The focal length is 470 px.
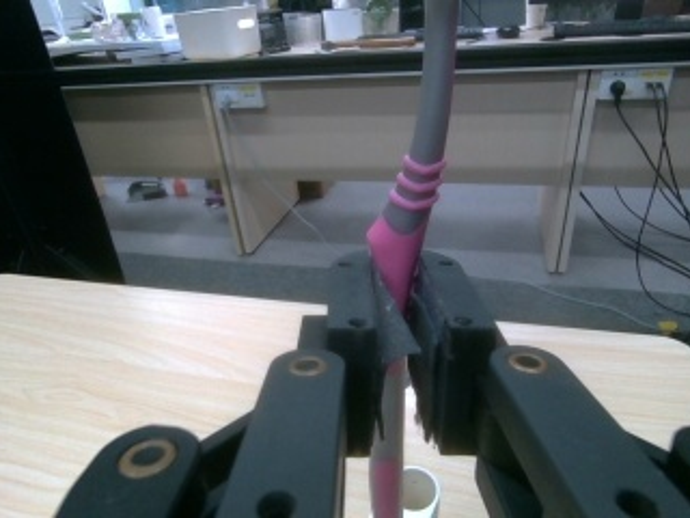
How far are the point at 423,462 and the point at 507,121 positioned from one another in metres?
1.33

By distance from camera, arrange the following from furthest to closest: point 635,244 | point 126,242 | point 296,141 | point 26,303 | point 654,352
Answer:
point 126,242, point 635,244, point 296,141, point 26,303, point 654,352

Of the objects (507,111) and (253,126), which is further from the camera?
(253,126)

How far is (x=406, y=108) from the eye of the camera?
1486mm

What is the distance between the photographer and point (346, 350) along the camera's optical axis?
76 millimetres

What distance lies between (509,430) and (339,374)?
0.03 metres

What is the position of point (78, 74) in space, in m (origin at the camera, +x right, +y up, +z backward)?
(-0.810, 0.561, -1.423)

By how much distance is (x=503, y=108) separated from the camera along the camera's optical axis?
1.42 meters

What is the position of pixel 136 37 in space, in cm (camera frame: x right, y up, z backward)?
(-81.4, 86.6, -182.9)

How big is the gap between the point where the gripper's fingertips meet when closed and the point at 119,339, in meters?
0.43

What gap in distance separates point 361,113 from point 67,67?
909mm

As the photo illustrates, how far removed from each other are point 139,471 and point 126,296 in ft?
1.74

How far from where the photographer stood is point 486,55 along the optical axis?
1090 millimetres

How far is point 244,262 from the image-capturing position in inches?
73.29

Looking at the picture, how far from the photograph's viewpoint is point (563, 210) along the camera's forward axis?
154.6 centimetres

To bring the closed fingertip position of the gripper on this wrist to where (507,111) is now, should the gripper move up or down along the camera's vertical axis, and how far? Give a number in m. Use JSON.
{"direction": "up", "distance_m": 0.458}

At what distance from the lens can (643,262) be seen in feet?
5.54

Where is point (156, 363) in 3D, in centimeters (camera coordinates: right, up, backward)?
(-17.3, -9.6, -42.9)

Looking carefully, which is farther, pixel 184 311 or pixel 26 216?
pixel 26 216

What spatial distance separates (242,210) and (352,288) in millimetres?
1790

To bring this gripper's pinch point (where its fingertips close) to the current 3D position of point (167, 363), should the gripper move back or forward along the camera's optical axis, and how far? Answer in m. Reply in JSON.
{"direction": "forward", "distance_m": 0.316}

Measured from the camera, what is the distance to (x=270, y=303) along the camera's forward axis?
500 millimetres

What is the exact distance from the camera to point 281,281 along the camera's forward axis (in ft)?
5.67

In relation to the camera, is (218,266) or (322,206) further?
(322,206)

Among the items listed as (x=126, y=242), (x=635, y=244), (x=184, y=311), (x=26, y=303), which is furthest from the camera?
(x=126, y=242)

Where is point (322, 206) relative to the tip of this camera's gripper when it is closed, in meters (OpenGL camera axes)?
(-0.119, 0.262, -2.166)

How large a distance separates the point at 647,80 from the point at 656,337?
3.829 ft
